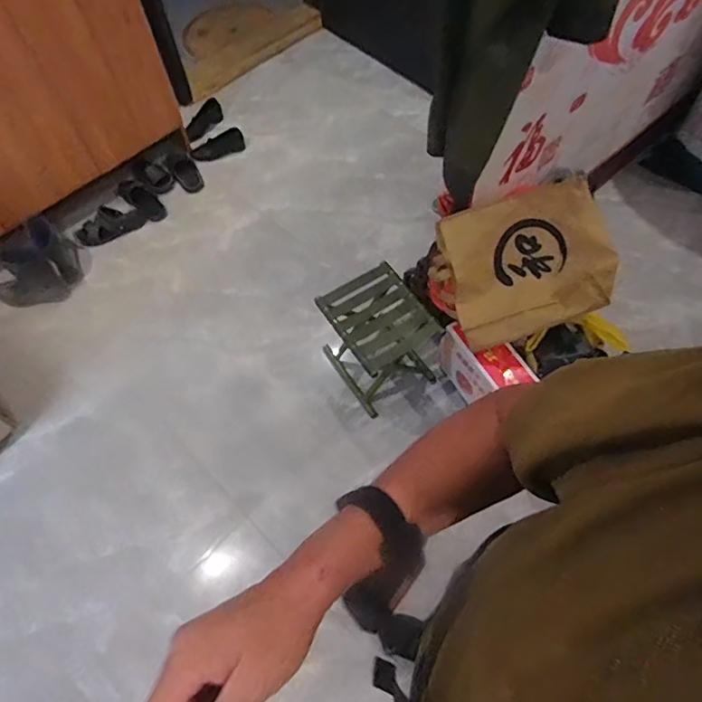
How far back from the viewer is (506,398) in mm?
398

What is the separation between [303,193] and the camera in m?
2.281

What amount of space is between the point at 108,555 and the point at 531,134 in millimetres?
1641

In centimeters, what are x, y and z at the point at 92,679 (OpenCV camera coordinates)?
(-64.6, 82.2, 127.2)

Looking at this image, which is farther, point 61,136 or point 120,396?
point 61,136

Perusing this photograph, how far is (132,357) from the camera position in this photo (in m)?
1.730

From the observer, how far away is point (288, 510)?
1478 mm

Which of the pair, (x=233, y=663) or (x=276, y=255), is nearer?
(x=233, y=663)

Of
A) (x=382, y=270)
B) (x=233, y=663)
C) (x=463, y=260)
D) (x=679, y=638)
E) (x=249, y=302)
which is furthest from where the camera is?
(x=249, y=302)

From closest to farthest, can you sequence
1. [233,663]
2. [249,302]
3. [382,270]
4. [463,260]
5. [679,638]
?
[679,638]
[233,663]
[463,260]
[382,270]
[249,302]

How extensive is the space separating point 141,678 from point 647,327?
6.006ft

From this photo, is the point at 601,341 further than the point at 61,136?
No

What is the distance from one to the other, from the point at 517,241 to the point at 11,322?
187.2 cm

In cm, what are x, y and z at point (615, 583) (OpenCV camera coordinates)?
(12.0, 10.5, 23.1)

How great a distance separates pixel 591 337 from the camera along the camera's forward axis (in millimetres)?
1440

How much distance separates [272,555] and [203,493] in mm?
291

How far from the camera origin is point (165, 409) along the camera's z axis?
1655mm

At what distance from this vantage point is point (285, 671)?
0.290m

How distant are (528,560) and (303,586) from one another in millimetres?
137

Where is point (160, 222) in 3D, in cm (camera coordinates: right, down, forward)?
(-82.4, -55.8, 220.1)

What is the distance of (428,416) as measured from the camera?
64.58 inches

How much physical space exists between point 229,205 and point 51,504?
1.378 metres

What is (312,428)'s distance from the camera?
5.565ft
